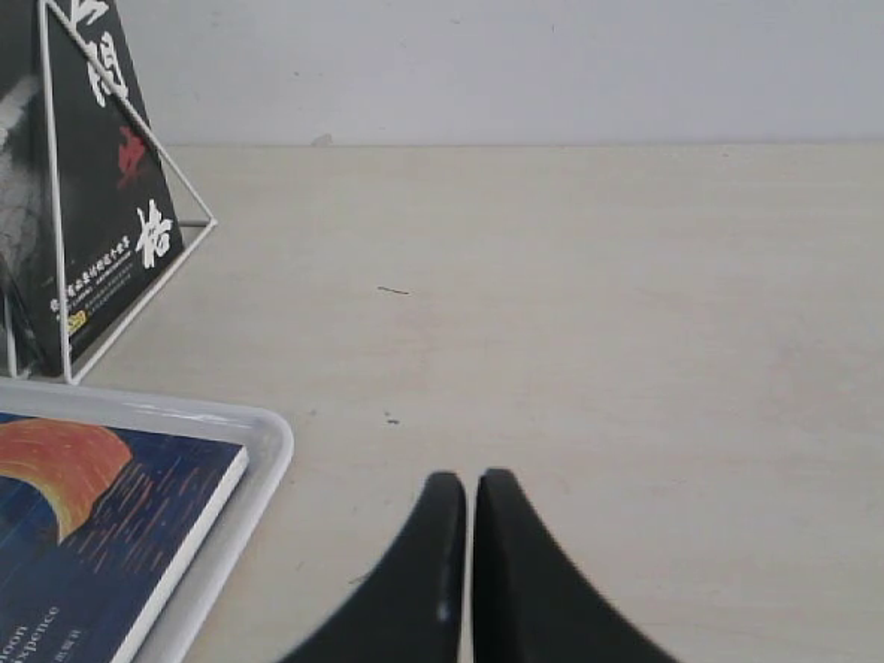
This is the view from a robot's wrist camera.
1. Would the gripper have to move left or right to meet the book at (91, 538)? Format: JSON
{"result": "left"}
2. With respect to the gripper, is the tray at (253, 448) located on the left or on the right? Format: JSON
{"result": "left"}
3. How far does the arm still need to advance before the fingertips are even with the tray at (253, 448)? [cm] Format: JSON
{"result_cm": 20.5}
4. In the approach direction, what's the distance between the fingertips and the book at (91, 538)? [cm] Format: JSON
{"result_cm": 14.4}
